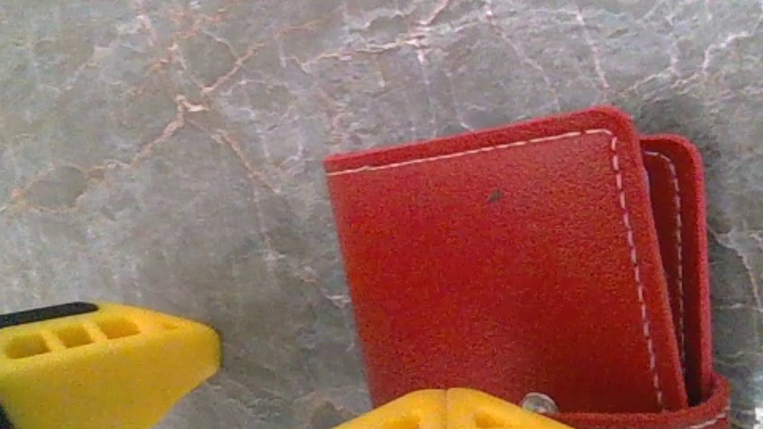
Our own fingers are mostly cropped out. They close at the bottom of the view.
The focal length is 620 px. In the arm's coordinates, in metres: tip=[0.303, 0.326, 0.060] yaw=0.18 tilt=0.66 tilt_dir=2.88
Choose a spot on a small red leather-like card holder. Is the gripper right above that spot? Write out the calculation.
Small red leather-like card holder: pixel (523, 256)
Where the gripper would land: (526, 356)
Error right in the picture ≈ -0.001 m
Error up in the picture ≈ 0.019 m
Picture right, in the arm's axes = (cos(yaw), sin(yaw)) = (cos(0.18), sin(0.18)) = (0.984, 0.179)
Picture up, in the arm's axes = (-sin(yaw), cos(yaw)) = (-0.179, 0.984)
Move = error right × picture right + error up × picture up = -0.001 × (0.984, 0.179) + 0.019 × (-0.179, 0.984) = (-0.004, 0.019) m
Goal = tip + move = (0.303, 0.326) + (-0.004, 0.019) = (0.299, 0.345) m
Length of the move = √((-0.004)² + 0.019²) = 0.019 m
Lined up (within 0.02 m)? 0.019 < 0.02, so yes
